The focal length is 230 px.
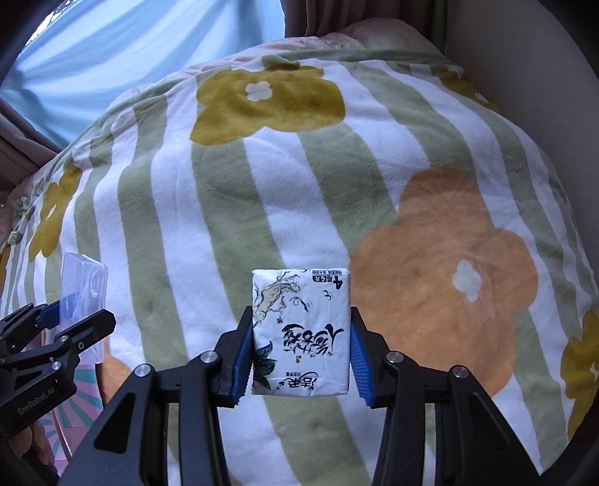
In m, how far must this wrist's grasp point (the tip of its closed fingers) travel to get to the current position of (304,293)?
0.04

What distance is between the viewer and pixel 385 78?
10.92 inches

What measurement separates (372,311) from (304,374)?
5.85 inches

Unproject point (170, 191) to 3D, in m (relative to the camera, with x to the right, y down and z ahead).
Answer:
(-0.169, -0.083, 0.257)

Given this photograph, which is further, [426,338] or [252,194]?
[252,194]

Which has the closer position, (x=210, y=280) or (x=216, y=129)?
(x=210, y=280)

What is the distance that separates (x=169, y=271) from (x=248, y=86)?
0.32 m

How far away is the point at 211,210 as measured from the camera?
253 mm

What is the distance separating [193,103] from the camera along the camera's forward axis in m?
0.32

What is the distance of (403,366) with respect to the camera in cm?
6.8

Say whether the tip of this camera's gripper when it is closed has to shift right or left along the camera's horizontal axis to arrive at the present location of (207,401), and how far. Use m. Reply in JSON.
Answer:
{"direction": "left", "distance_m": 0.029}

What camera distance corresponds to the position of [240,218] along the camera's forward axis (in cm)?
25.2

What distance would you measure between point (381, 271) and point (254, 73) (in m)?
0.41

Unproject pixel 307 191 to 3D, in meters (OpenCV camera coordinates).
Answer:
(0.009, -0.072, 0.249)

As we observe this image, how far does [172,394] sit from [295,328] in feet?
0.19

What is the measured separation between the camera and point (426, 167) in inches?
9.04

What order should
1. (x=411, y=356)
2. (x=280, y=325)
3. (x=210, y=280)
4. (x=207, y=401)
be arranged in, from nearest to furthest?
(x=207, y=401)
(x=280, y=325)
(x=411, y=356)
(x=210, y=280)

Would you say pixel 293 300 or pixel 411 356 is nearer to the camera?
pixel 293 300

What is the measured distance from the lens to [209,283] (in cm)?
23.9

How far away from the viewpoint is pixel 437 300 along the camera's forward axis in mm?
209

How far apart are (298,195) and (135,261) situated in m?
0.23

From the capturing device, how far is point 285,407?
0.19 metres

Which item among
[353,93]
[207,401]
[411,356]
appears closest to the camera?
[207,401]

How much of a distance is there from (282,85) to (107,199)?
0.34 meters

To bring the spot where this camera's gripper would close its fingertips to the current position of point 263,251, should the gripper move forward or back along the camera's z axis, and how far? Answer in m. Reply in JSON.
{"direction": "forward", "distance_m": 0.114}

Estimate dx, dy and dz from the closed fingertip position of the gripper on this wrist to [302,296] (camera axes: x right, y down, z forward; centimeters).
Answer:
(0.0, -1.8, -3.0)

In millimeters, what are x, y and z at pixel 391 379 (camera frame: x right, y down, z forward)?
(32, 44, 67)
